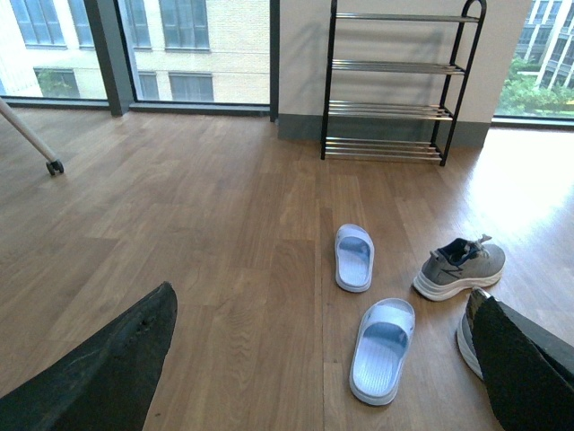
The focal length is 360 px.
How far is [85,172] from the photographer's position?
53.33 inches

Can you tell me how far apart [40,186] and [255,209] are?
2.611 ft

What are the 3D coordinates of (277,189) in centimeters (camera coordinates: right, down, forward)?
(-3.2, -10.4, 122.4)

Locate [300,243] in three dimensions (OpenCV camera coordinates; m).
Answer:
(0.035, 0.062, 0.958)

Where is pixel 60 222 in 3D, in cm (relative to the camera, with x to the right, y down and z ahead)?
(-67.6, 0.6, 106.1)

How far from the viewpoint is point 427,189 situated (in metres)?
1.235

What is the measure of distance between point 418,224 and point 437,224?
0.054 meters

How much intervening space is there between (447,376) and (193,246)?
2.153 ft

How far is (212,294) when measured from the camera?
2.618ft

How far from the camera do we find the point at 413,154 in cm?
148.2

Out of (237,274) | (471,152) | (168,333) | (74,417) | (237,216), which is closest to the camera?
(74,417)

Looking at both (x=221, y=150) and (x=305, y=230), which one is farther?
(x=221, y=150)

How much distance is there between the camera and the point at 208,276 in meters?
0.852

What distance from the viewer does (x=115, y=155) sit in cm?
149.1

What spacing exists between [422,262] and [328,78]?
2.605 feet

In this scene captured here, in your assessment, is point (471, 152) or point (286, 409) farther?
point (471, 152)

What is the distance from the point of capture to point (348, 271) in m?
0.822

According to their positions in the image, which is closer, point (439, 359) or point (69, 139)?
point (439, 359)

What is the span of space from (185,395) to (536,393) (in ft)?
2.068

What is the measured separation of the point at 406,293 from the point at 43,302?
807 mm

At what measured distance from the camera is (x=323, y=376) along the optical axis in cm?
63.7

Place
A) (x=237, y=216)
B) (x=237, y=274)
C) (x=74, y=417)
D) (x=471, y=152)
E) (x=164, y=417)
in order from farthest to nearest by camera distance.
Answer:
(x=471, y=152), (x=237, y=216), (x=237, y=274), (x=164, y=417), (x=74, y=417)

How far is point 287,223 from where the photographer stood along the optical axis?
104.5 centimetres
